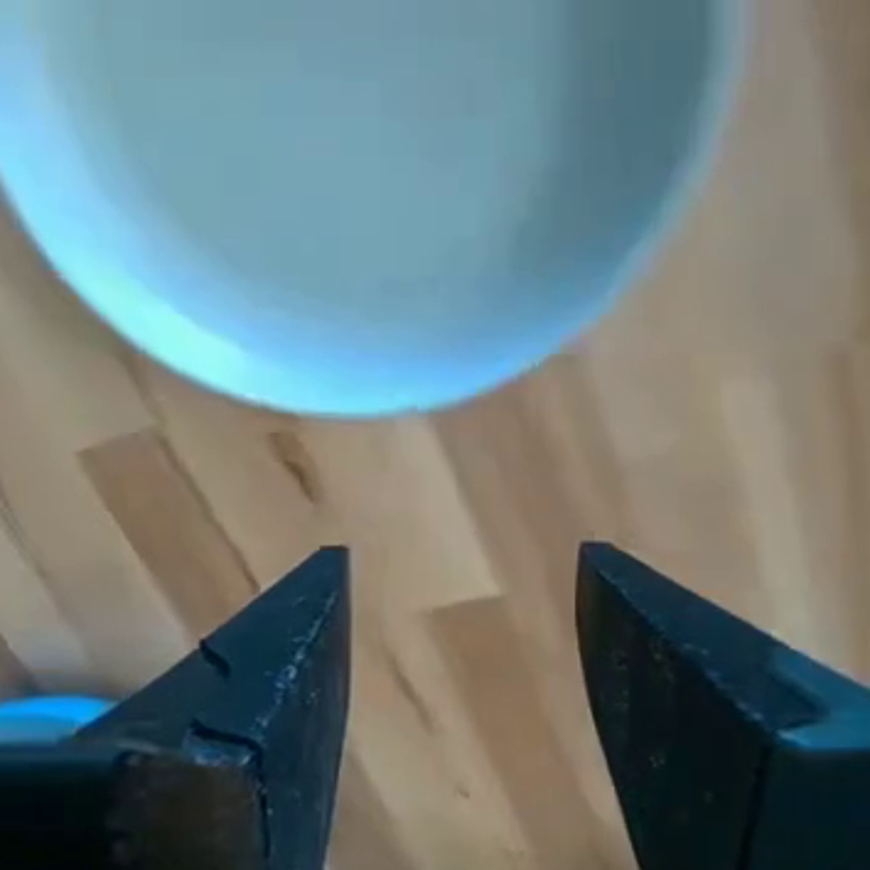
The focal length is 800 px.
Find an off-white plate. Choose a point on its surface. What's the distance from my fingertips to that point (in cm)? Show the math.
Where the fingertips would meet: at (470, 579), depth ≈ 10.9 cm
Off-white plate: at (347, 192), depth ≈ 23.4 cm
Ahead = object depth − fingertip depth = 23.4 − 10.9 = 12.5 cm
Right of the fingertips ≈ -2.4 cm
Down from the fingertips ≈ -9.2 cm
Total distance = √(ahead² + right² + down²) = √(12.5² + (-2.4)² + (-9.2)²) = 15.7 cm
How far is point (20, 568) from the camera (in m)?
0.330
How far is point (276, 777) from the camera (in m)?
0.060
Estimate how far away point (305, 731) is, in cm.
7.1
